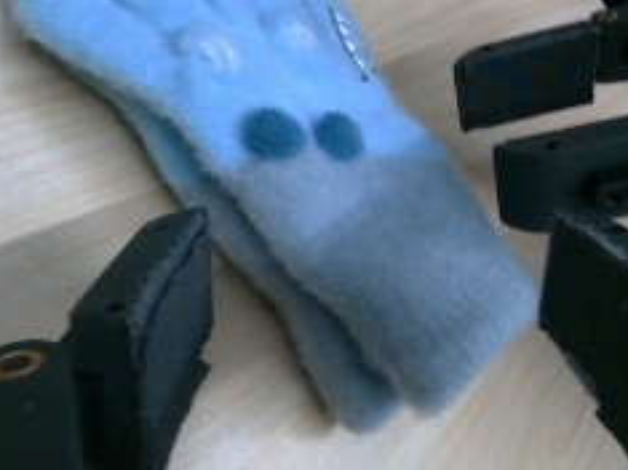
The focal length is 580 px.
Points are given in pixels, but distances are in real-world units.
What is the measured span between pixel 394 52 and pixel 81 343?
0.536 feet

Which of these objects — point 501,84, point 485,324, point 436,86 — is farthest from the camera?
point 436,86

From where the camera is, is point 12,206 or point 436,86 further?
point 436,86

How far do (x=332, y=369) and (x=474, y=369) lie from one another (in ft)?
0.097

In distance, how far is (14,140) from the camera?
0.359 feet

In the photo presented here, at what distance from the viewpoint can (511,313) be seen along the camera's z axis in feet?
0.423

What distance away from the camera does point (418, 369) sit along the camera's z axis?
0.117 meters

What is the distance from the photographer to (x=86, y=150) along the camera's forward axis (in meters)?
0.118

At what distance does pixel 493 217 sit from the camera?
20.7cm

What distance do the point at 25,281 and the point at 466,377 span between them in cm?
8.6

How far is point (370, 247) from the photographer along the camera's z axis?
12.5cm

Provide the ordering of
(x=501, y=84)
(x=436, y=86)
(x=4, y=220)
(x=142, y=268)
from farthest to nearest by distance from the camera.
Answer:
(x=436, y=86) → (x=501, y=84) → (x=4, y=220) → (x=142, y=268)

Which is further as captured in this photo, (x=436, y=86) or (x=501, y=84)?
(x=436, y=86)

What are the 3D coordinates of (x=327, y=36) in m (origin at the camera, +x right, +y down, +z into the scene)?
(0.004, -0.053, 0.152)

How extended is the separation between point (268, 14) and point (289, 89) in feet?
0.089

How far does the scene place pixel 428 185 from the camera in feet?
0.459

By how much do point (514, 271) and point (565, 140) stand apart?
0.038 metres

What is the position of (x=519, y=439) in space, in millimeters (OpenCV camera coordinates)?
(62, 62, 175)

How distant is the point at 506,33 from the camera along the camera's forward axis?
0.878 feet

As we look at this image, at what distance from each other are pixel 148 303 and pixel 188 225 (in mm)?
20

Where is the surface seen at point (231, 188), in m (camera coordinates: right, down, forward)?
(-0.017, -0.010, 0.118)

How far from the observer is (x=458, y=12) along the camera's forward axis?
9.56 inches

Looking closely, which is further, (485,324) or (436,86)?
(436,86)
